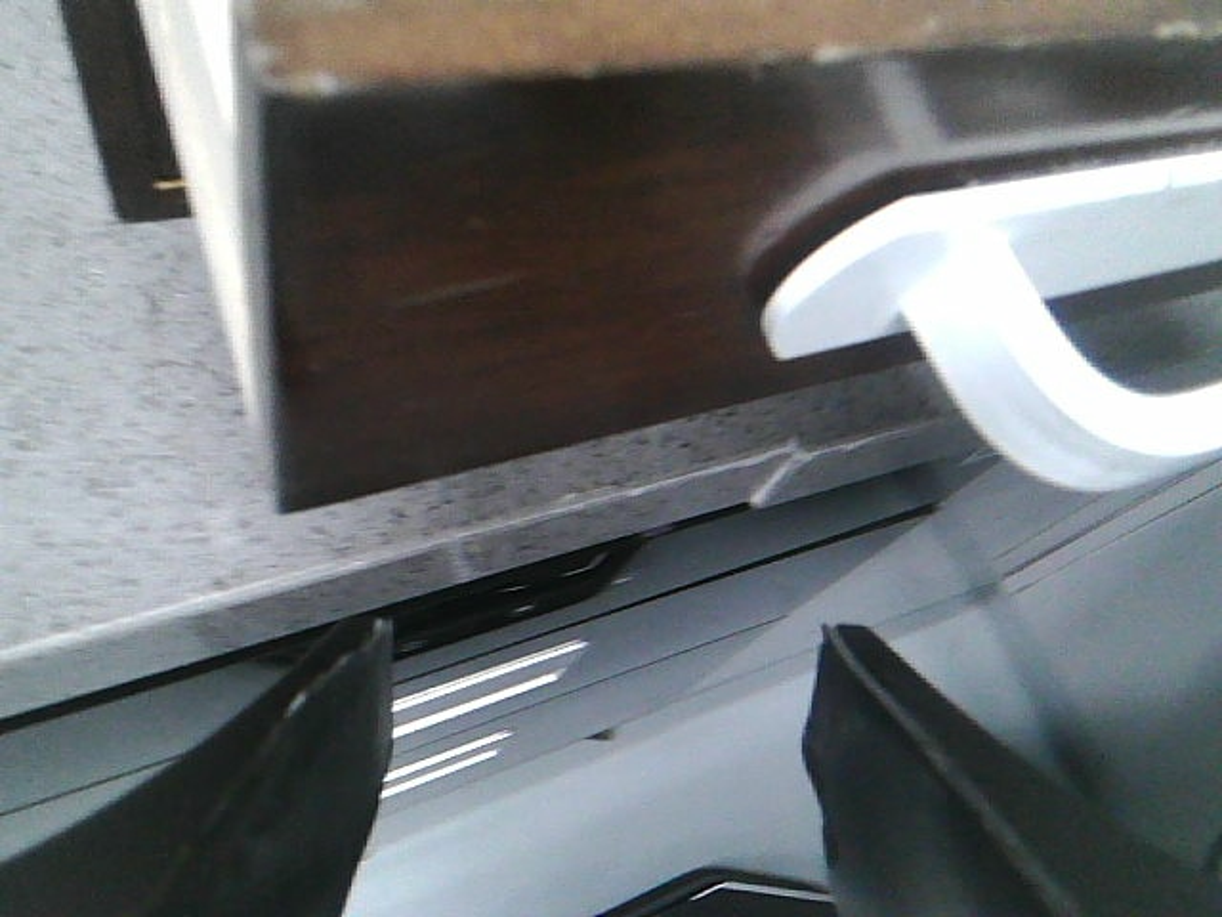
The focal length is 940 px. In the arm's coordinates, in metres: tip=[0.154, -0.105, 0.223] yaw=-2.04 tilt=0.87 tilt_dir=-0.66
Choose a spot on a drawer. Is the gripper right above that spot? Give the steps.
Drawer: at (556, 268)
Going straight down, the gripper lands at: (473, 798)
Gap right in the picture ≈ -0.018 m (measured parallel to the ground, though from here the point appears right of the landing spot)
Gap up in the picture ≈ 0.028 m
Picture right, in the arm's axes = (cos(yaw), sin(yaw)) = (cos(-2.04), sin(-2.04)) = (-0.452, -0.892)
Picture up, in the arm's axes = (-sin(yaw), cos(yaw)) = (0.892, -0.452)
Move = gap right × picture right + gap up × picture up = -0.018 × (-0.452, -0.892) + 0.028 × (0.892, -0.452) = (0.033, 0.003) m
Goal = tip + move = (0.154, -0.105) + (0.033, 0.003) = (0.187, -0.102) m
Length of the move = √(0.033² + 0.003²) = 0.033 m
Lined up (within 0.02 m)? 0.033 ≥ 0.02, so no
